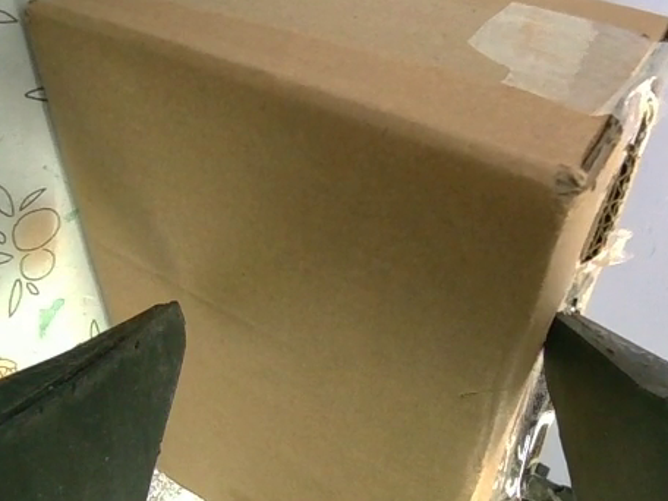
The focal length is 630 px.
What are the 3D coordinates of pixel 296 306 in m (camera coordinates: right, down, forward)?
(-0.008, 0.012, 0.132)

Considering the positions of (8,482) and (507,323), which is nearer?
(8,482)

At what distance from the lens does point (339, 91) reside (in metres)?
0.102

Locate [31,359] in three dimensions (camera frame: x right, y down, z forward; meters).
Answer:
(-0.081, 0.029, 0.173)

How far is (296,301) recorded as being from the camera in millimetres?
131

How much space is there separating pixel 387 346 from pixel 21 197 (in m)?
0.094

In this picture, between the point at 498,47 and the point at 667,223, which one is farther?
the point at 667,223

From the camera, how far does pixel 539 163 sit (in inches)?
3.39

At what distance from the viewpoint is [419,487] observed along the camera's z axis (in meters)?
0.142

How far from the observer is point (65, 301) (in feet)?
0.576

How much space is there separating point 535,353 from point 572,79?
0.168 feet

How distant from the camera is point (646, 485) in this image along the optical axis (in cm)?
9.3

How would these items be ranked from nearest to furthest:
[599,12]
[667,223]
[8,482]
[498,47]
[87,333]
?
1. [8,482]
2. [498,47]
3. [599,12]
4. [87,333]
5. [667,223]

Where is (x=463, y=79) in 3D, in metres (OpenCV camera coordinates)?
(0.023, -0.030, 0.110)

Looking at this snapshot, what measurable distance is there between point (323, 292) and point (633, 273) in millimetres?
623

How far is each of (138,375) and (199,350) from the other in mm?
44

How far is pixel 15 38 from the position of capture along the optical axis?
5.37 inches

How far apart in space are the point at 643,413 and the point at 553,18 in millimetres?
93

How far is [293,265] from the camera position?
0.125 m

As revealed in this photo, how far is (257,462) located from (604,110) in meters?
0.133

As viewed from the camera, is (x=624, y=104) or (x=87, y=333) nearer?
(x=624, y=104)

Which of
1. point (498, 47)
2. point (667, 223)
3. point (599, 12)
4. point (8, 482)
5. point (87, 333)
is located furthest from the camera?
point (667, 223)

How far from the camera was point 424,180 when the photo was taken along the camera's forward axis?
0.096 metres
